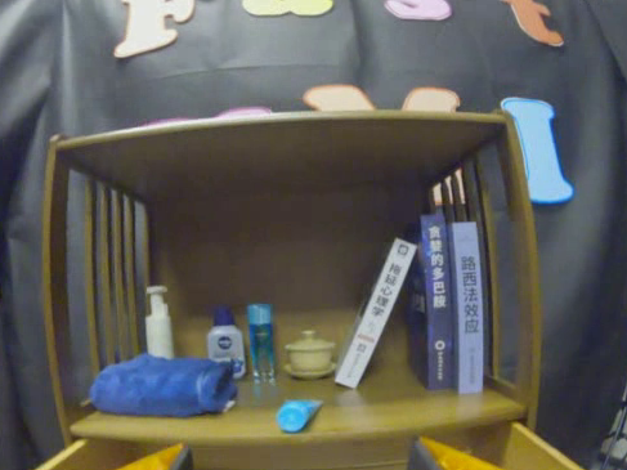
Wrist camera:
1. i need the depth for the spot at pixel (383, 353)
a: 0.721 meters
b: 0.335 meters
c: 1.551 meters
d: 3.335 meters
a
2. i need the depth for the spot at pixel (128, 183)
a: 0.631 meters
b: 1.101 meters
a
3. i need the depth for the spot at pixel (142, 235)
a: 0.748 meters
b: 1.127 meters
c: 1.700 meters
a
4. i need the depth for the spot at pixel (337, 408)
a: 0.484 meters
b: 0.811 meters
a
